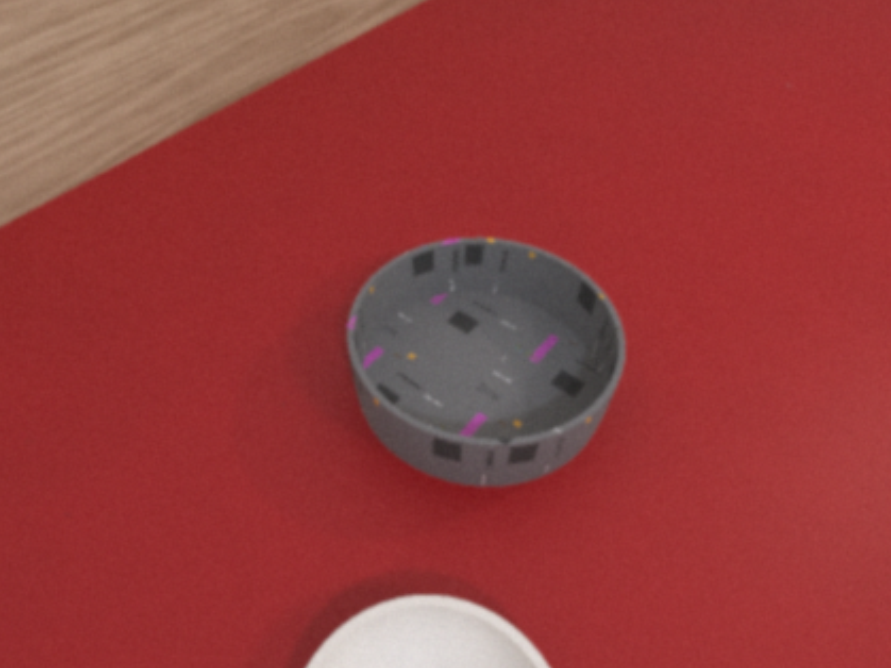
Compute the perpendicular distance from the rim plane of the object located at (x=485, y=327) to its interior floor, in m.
around 0.035 m

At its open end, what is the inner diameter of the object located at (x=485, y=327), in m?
around 0.124 m

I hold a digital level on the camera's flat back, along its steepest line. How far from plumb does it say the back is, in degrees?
around 48°

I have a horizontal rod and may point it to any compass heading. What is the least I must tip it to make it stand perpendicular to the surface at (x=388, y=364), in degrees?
around 90°

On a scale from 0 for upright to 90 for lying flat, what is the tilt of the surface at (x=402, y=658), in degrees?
around 60°

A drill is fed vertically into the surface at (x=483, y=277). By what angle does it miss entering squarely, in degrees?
around 85°

